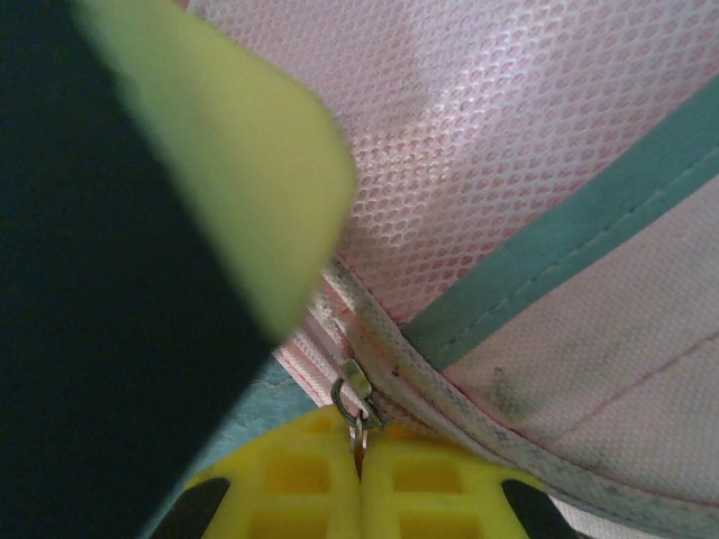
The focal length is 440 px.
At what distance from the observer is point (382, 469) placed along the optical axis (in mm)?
65

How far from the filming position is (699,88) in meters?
0.061

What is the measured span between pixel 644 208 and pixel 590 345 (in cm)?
2.2

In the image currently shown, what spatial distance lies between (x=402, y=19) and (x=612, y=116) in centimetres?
3.7

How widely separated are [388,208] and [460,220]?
12 millimetres

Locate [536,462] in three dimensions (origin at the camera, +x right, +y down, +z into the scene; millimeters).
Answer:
(27, 31, 68)

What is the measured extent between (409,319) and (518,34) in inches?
1.90

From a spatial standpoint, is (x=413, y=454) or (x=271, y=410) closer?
(x=413, y=454)

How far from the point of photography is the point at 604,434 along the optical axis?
0.223ft

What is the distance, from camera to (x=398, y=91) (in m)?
0.073

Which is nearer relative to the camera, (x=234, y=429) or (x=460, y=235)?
(x=460, y=235)

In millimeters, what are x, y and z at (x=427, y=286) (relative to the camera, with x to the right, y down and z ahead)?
(11, 4, 75)

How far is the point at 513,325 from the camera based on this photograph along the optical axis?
0.070 meters

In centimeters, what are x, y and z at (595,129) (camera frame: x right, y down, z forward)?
(3.4, -2.0, 6.4)

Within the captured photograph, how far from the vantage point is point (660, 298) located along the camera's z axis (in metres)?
0.065

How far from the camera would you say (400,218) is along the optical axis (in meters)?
0.075

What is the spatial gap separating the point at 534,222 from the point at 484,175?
11 millimetres

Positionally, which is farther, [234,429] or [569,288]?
[234,429]

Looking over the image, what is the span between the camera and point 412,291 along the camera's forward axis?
0.076m

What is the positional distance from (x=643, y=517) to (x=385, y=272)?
5.6 centimetres

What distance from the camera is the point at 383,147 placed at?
7.4cm
